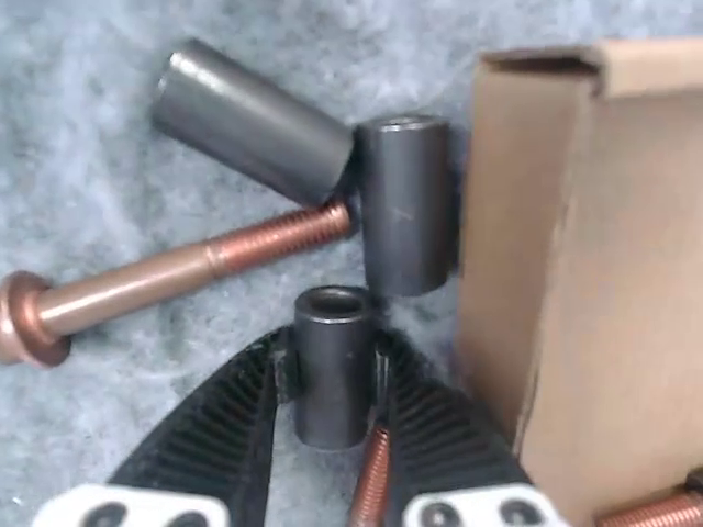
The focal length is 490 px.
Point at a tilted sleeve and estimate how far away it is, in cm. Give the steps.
Pixel: (250, 122)
Endpoints: (160, 75), (344, 171)
Size in the image = sqrt((344 - 160)^2 + (171 - 75)^2) = 208 px
True size ≈ 3.9 cm
Distance = focal length * true size / size in the image = 490 * 3.9 / 208 = 9.2 cm
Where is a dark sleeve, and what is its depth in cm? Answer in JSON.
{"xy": [332, 331], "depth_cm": 10.5}
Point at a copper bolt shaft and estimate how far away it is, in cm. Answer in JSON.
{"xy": [372, 488], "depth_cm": 13.2}
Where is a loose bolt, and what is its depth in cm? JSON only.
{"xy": [177, 276], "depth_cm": 11.2}
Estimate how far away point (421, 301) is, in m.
0.130
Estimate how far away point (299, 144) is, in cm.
10.1
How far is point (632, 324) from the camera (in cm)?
12.7
